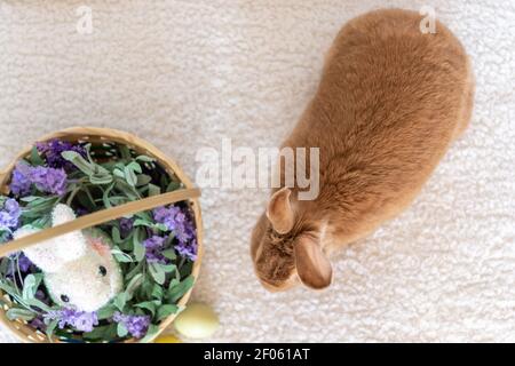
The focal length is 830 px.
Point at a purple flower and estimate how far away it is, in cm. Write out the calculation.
Position in the image: (179, 229)
Edges: (165, 207), (196, 257)
Apparent size = sqrt((196 - 165)**2 + (257 - 207)**2) = 59 px
Real size ~ 6.7 cm
Distance from the camera = focal length * real size / apparent size = 830 * 6.7 / 59 = 94.3 cm
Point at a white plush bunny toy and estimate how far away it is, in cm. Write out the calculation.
Position in the image: (76, 264)
Edges: (31, 227), (108, 301)
Apparent size = sqrt((108 - 31)**2 + (301 - 227)**2) = 107 px
Real size ~ 11.5 cm
Distance from the camera = focal length * real size / apparent size = 830 * 11.5 / 107 = 89.2 cm
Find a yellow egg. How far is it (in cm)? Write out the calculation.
Position in the image: (197, 321)
Edges: (174, 324), (218, 319)
Apparent size = sqrt((218 - 174)**2 + (324 - 319)**2) = 44 px
Real size ~ 5.5 cm
Distance from the camera = focal length * real size / apparent size = 830 * 5.5 / 44 = 103.8 cm
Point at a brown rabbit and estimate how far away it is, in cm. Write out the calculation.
Position in the image: (365, 142)
Edges: (276, 288), (438, 23)
Apparent size = sqrt((438 - 276)**2 + (288 - 23)**2) = 311 px
Real size ~ 33.8 cm
Distance from the camera = focal length * real size / apparent size = 830 * 33.8 / 311 = 90.2 cm
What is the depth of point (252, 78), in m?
1.09
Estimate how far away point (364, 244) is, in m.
1.08
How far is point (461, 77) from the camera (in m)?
0.91
